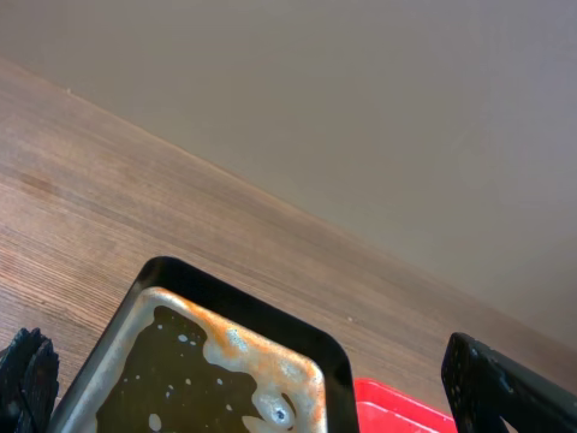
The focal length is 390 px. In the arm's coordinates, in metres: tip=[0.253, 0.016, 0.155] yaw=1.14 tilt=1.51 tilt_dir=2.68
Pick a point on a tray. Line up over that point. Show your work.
Tray: pixel (399, 408)
Going straight down, the gripper lands: below the picture
Error right in the picture ~ 0.243 m
Error up in the picture ~ 0.157 m
Picture right, in the arm's axes = (cos(yaw), sin(yaw)) = (cos(1.14), sin(1.14)) = (0.418, 0.909)
Picture up, in the arm's axes = (-sin(yaw), cos(yaw)) = (-0.909, 0.418)
Move = error right * picture right + error up * picture up = 0.243 * (0.418, 0.909) + 0.157 * (-0.909, 0.418) = (-0.041, 0.287) m
Target = tip + move = (0.253, 0.016) + (-0.041, 0.287) = (0.212, 0.303) m
Length of the move = sqrt((-0.041)**2 + 0.287**2) = 0.290 m
Lined up before moving (within 0.02 m)? 0.290 >= 0.02, so no
